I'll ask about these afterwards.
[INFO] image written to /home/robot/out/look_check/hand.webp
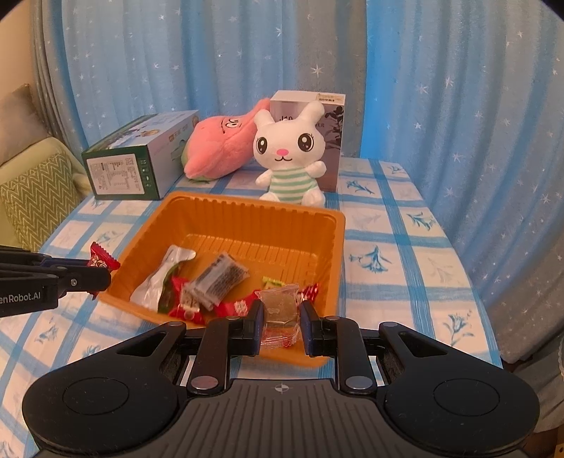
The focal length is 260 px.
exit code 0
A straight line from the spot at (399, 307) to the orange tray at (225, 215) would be 0.28 metres long.
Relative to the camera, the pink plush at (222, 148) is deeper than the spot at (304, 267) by 0.13 metres.
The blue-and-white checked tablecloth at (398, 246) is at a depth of 0.40 metres.
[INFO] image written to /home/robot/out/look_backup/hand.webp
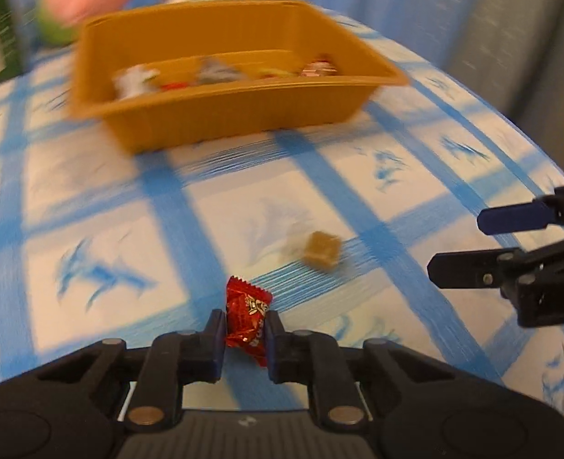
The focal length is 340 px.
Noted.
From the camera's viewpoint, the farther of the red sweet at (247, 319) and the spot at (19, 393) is the red sweet at (247, 319).
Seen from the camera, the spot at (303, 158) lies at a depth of 0.27 metres.
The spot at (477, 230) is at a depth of 0.25 metres.
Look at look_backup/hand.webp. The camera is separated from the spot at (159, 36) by 0.32 metres.
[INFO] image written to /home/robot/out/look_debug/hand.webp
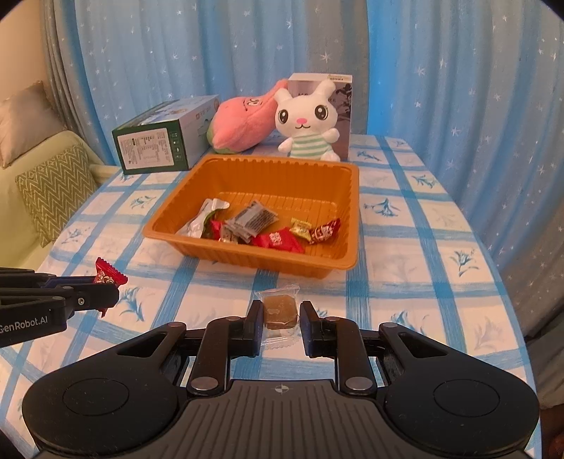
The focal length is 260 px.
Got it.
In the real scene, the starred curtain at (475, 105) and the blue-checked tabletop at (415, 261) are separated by 0.56 metres, point to point.
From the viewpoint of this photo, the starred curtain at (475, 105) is 0.51 metres away.
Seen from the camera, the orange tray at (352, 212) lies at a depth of 0.33 metres.
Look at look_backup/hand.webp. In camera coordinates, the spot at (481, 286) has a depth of 0.15 metres.
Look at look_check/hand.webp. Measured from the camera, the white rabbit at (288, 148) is 0.40 metres away.
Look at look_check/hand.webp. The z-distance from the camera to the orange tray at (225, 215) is 0.39 metres.
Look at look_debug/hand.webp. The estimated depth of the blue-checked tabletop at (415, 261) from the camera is 0.35 metres.
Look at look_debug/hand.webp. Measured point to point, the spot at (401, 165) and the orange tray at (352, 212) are 0.33 metres apart.
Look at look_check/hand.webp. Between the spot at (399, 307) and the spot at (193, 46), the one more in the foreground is the spot at (399, 307).
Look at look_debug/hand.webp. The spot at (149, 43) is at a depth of 0.71 metres.
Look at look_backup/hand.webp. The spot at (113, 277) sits 0.18 metres from the camera.
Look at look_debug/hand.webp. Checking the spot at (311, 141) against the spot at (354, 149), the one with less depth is the spot at (311, 141).
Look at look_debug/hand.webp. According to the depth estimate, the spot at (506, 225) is 0.70 metres from the camera.
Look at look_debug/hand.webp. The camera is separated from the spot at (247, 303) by 0.32 metres.
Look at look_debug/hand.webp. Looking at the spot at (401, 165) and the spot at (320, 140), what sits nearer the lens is the spot at (320, 140).
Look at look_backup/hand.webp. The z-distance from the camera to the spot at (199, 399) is 0.15 metres.
